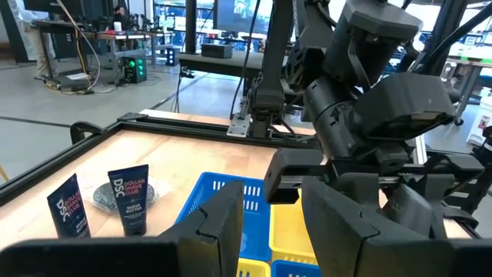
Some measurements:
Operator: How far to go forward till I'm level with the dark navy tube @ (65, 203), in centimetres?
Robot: The dark navy tube @ (65, 203): 12.6 cm.
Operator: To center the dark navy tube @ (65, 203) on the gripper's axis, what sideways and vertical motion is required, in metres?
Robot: Move 0.204 m to the left and 0.096 m down.
